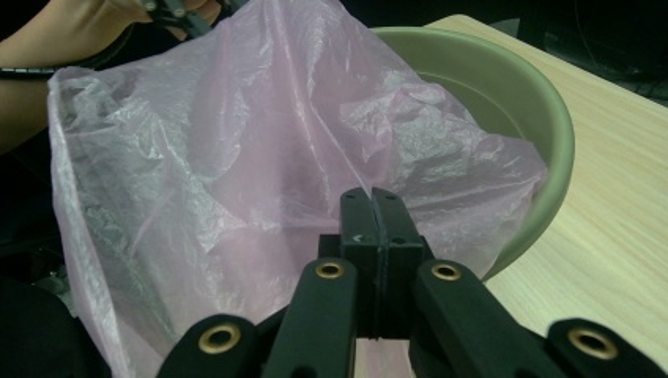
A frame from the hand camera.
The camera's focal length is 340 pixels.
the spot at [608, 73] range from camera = 1.43 m
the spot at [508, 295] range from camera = 0.30 m
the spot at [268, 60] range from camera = 0.18 m
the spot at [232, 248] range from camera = 0.15 m
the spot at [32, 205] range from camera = 0.50 m
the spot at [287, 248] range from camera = 0.14 m
